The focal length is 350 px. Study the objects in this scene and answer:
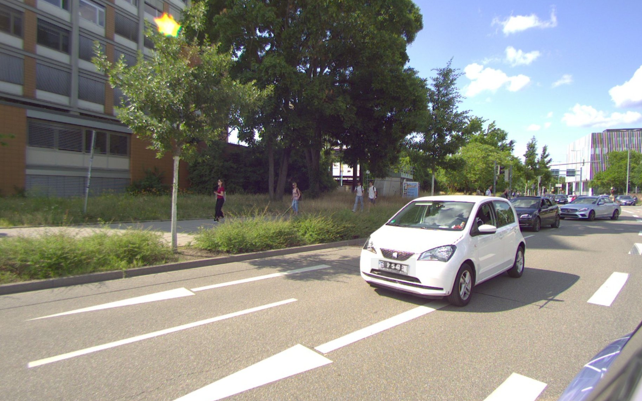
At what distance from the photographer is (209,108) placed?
25.3 ft

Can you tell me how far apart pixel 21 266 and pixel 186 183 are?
22.2 meters

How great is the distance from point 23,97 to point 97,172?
1344cm

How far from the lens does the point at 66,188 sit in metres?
19.6

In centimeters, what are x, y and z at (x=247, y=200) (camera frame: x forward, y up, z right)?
(2111, 0, -444)

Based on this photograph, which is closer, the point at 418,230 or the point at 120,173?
the point at 418,230

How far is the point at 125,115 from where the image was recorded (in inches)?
298

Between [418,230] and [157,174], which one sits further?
[157,174]

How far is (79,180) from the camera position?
66.3 ft

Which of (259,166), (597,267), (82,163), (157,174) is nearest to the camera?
(597,267)

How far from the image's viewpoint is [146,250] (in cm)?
684

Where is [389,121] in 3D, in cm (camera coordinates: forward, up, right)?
(2080, 452, 409)

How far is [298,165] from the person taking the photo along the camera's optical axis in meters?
30.3

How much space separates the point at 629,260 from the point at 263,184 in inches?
1026

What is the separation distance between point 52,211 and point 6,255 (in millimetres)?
6769

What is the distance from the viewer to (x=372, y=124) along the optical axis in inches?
778

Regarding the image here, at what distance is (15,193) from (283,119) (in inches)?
550

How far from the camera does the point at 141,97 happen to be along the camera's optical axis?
20.5ft

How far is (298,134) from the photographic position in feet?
58.3

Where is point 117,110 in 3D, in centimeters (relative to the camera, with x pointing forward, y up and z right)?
(743, 187, -439)

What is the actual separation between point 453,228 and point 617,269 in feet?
15.3

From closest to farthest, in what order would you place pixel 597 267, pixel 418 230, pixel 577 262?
pixel 418 230 → pixel 597 267 → pixel 577 262

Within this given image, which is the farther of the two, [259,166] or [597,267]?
[259,166]
